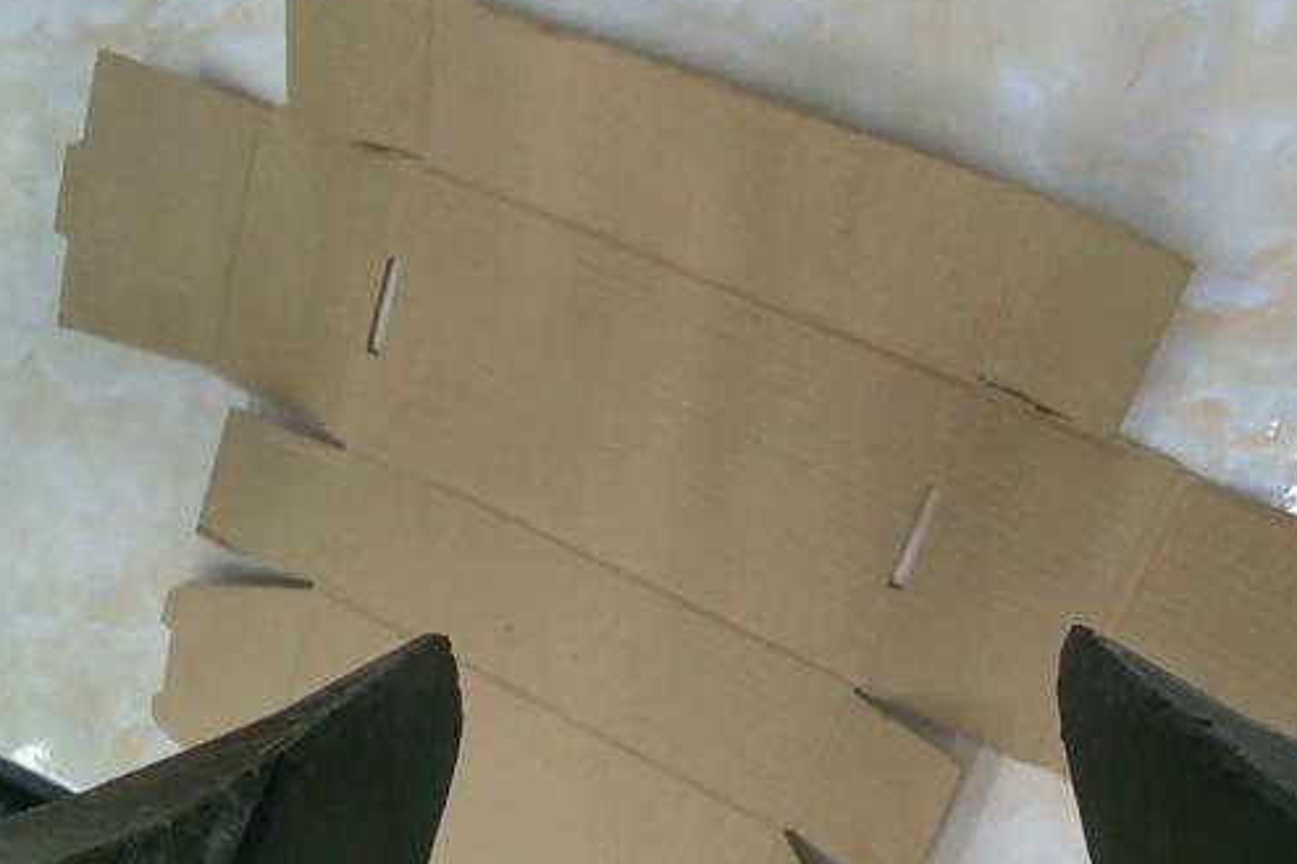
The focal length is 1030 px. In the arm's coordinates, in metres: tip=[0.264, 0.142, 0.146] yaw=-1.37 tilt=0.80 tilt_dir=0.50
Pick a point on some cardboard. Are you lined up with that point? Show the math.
Cardboard: at (649, 347)
Where the gripper would land if lowered straight down: (914, 536)
Gap right in the image ≈ -0.076 m
Gap up in the image ≈ 0.050 m
Image right, in the arm's axes = (cos(yaw), sin(yaw)) = (cos(-1.37), sin(-1.37)) = (0.199, -0.980)
Image up, in the arm's axes = (-sin(yaw), cos(yaw)) = (0.980, 0.199)
Move = gap right × image right + gap up × image up = -0.076 × (0.199, -0.980) + 0.050 × (0.980, 0.199) = (0.034, 0.084) m
Goal = tip + move = (0.264, 0.142) + (0.034, 0.084) = (0.298, 0.226) m
Distance to move = √(0.034² + 0.084²) = 0.091 m
Lined up (within 0.02 m)? 0.091 ≥ 0.02, so no
